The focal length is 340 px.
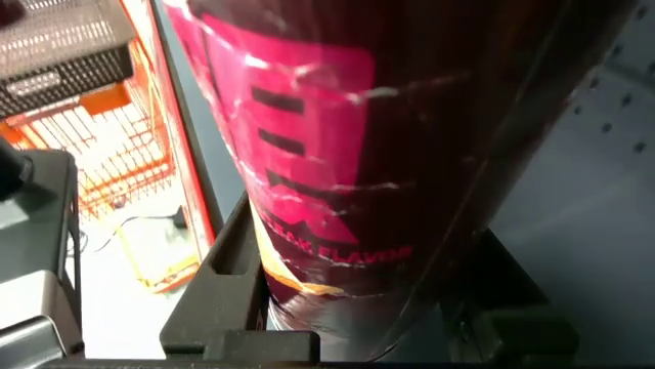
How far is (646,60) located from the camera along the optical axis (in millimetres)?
218

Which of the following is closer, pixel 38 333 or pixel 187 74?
pixel 38 333

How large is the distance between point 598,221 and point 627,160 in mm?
52

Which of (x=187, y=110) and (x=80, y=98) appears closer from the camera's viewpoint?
(x=187, y=110)

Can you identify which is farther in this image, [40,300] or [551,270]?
[40,300]

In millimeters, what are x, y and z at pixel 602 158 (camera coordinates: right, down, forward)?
(219, -20, 261)

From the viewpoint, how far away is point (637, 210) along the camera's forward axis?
0.251 meters

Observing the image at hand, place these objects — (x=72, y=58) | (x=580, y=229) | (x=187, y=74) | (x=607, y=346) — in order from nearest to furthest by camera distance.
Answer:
(x=607, y=346), (x=580, y=229), (x=187, y=74), (x=72, y=58)

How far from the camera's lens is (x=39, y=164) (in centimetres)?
43.7

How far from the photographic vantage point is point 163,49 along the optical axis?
0.458m

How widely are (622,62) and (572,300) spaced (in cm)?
16.6

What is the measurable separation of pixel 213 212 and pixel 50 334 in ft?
0.698

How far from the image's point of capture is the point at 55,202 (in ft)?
1.323

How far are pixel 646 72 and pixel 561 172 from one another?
8.8 cm

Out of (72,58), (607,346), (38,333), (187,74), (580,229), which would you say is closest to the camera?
(607,346)

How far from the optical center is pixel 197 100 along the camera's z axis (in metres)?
0.368

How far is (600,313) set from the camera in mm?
202

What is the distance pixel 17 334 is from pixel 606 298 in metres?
0.465

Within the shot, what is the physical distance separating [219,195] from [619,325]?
280 millimetres

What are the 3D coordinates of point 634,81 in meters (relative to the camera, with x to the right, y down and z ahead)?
(0.212, -0.070, 0.227)

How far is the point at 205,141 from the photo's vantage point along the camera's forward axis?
1.050ft

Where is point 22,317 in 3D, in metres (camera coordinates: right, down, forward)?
(-0.276, 0.122, 0.309)

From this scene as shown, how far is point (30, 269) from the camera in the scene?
34.1 centimetres
